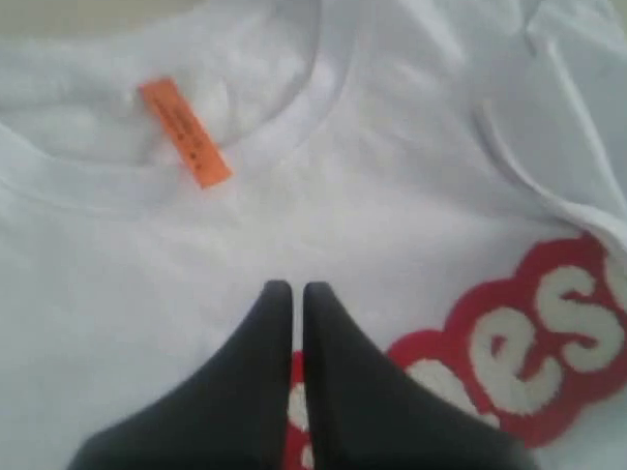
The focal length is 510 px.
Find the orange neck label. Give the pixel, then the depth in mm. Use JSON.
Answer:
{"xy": [186, 133], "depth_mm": 194}

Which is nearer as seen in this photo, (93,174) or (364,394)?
(364,394)

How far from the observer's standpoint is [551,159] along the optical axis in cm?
23.9

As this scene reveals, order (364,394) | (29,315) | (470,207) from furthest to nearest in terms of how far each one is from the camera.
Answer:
(470,207) > (29,315) > (364,394)

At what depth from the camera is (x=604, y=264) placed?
228 millimetres

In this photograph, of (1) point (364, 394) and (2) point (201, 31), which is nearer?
(1) point (364, 394)

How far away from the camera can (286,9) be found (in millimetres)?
225

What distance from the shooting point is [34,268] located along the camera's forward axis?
0.584 ft

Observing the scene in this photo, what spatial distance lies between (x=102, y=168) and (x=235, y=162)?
4.9 cm

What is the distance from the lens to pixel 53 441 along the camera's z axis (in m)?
0.168

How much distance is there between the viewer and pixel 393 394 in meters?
0.069

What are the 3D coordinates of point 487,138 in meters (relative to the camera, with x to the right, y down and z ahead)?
(0.081, -0.045, 0.238)

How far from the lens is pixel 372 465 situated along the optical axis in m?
0.050

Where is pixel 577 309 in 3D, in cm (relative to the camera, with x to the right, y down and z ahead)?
(11.2, 3.1, 22.2)

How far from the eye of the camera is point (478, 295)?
0.709 feet

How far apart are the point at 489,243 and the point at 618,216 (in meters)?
0.061

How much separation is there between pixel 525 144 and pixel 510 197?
1.11 inches
